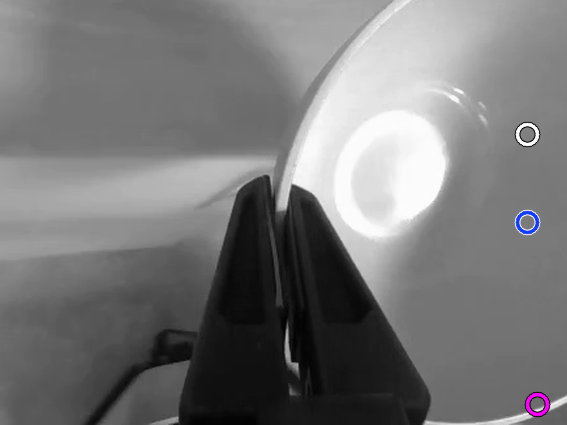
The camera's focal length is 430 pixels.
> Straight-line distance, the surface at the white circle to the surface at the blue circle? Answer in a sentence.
The surface at the white circle and the surface at the blue circle sit about 33 millimeters from each other.
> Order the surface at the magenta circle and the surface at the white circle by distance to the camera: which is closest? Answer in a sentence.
Looking at the surface at the magenta circle and the surface at the white circle, what sits nearer the lens is the surface at the magenta circle.
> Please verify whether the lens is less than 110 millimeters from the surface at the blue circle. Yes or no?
no
